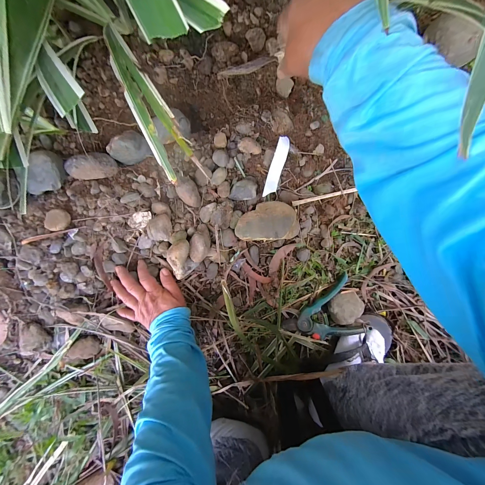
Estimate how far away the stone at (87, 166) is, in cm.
42.9
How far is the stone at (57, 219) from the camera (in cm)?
43.7
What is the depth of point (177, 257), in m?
0.408
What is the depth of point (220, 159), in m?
0.430
